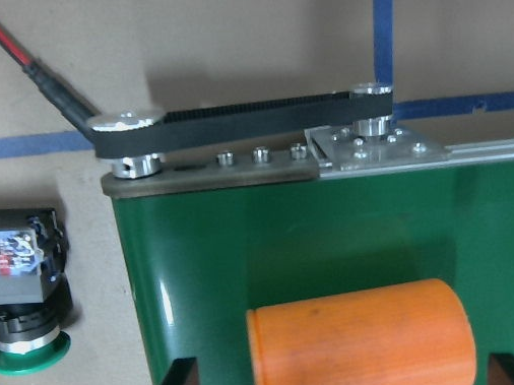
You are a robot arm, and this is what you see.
**Question:** What left/right and up/down correction puts the orange cylinder located at x=368, y=351 dead ahead of the jaws?
**Answer:** right: 0.4 in, up: 0.0 in

**Question:** Ignoring left-right and up-down, how far ahead of the fingers along the gripper's axis is the orange cylinder located at x=368, y=351?
**Answer:** 0.4 in

